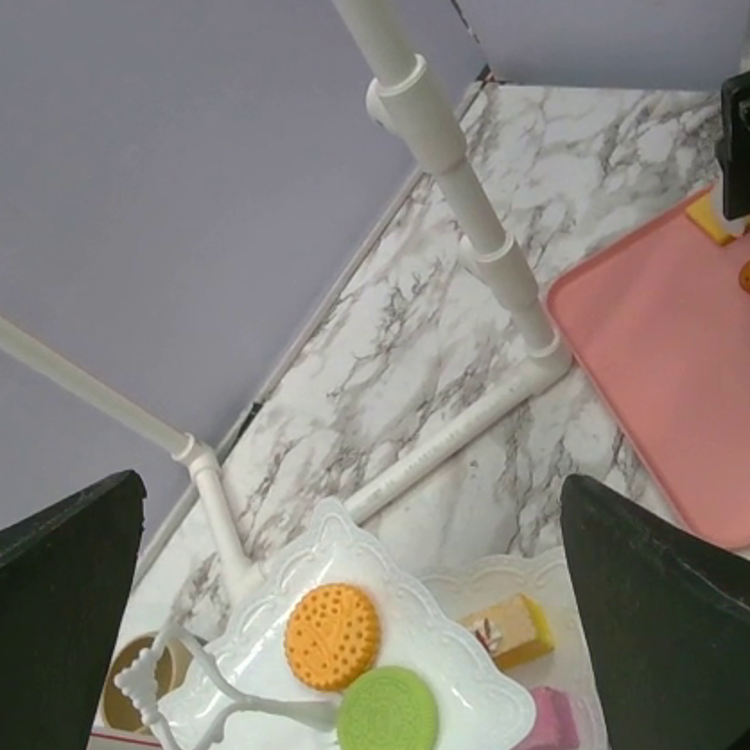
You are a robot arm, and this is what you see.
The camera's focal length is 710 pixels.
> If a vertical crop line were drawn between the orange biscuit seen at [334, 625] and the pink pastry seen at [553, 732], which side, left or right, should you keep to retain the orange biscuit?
left
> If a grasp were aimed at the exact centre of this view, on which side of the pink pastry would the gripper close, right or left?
left
